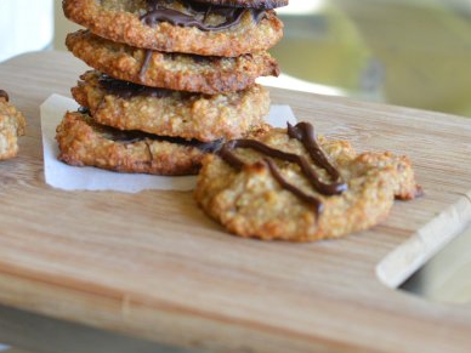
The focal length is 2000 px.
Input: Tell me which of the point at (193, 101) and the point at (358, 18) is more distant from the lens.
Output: point at (358, 18)
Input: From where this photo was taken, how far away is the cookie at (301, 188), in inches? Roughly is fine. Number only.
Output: 22
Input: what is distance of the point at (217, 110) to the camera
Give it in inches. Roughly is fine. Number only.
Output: 23
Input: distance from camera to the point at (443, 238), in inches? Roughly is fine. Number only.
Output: 23
